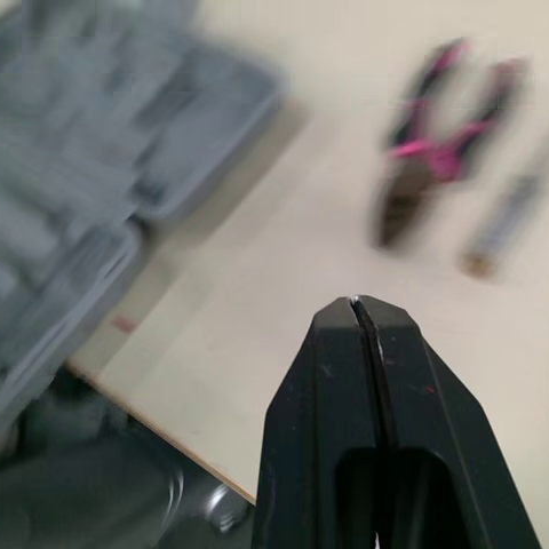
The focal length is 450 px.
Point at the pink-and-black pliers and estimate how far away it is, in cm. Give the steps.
Pixel: (430, 162)
Endpoints: (399, 126), (473, 163)
Apparent size = √((473 - 399)² + (163 - 126)²) = 83 px
Actual size ≈ 4.9 cm
Depth = focal length × actual size / apparent size = 450 × 4.9 / 83 = 26.6 cm
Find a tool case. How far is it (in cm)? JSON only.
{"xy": [100, 119], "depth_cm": 27.7}
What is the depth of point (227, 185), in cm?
25.8
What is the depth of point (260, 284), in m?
0.236
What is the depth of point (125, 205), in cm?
24.2
